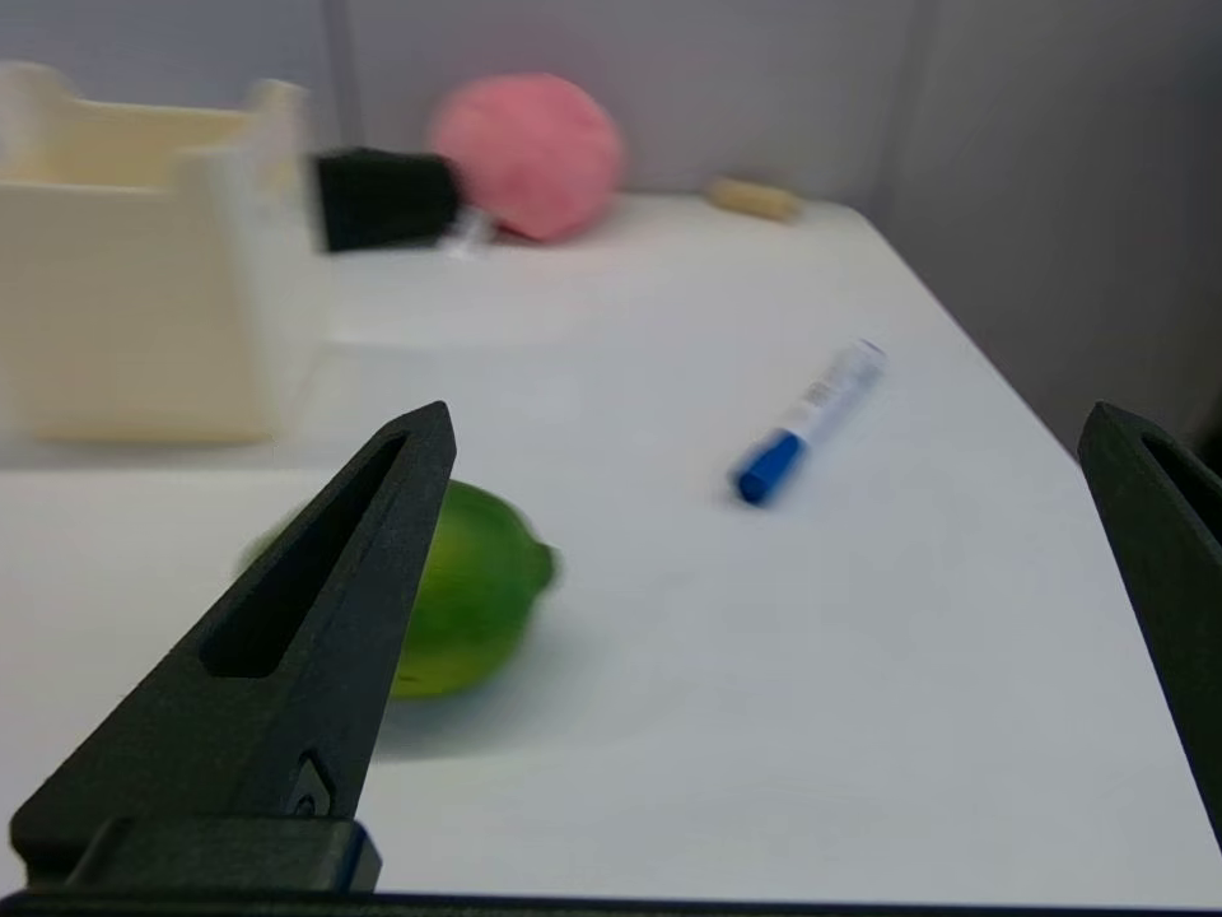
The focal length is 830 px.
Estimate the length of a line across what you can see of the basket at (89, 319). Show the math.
True span ≈ 13.9 cm
Opposite edges: (92, 442), (102, 103)
Span in pixels = sqrt((102 - 92)^2 + (442 - 103)^2) = 339 px
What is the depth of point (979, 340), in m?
0.723
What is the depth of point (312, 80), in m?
0.555
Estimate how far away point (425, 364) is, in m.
0.406
